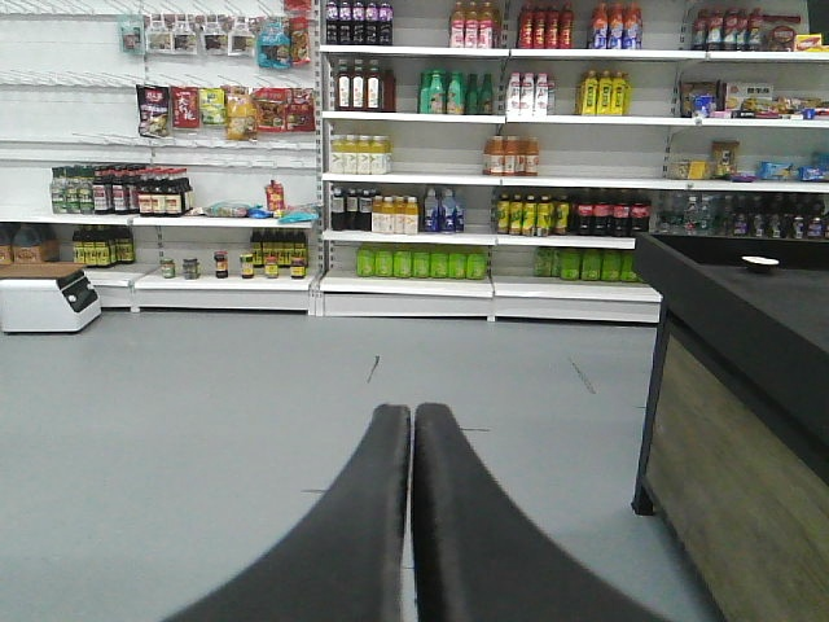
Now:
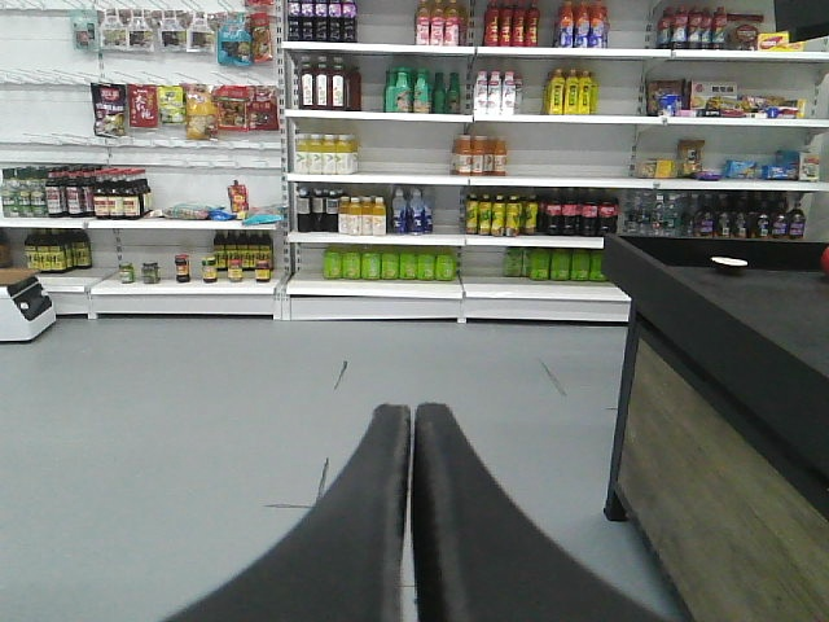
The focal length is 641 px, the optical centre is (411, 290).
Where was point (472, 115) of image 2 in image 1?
[504, 117]
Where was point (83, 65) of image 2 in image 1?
[129, 68]
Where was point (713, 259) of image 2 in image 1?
[744, 258]
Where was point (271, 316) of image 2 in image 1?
[305, 312]
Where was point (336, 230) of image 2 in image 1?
[369, 228]
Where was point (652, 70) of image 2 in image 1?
[686, 71]
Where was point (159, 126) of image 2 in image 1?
[201, 127]
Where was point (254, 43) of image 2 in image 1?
[293, 46]
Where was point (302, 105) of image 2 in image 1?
[338, 107]
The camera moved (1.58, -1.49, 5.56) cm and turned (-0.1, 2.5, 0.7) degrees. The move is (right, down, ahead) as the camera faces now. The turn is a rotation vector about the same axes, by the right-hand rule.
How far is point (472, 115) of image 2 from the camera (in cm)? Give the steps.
Match in image 1: (504, 117)
Lens distortion: small
With the camera's turn undone = (504, 117) rotated by (0.1, -2.5, -0.7) degrees = (474, 116)
Parallax in x = 474 - 472 = 2 px, too small to triangulate
Estimated depth ~ 301.3 cm
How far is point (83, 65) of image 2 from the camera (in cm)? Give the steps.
Match in image 1: (129, 68)
Lens distortion: small
With the camera's turn undone = (129, 68) rotated by (0.1, -2.5, -0.7) degrees = (92, 66)
Parallax in x = 92 - 83 = 9 px, too small to triangulate
Estimated depth ~ 317.1 cm
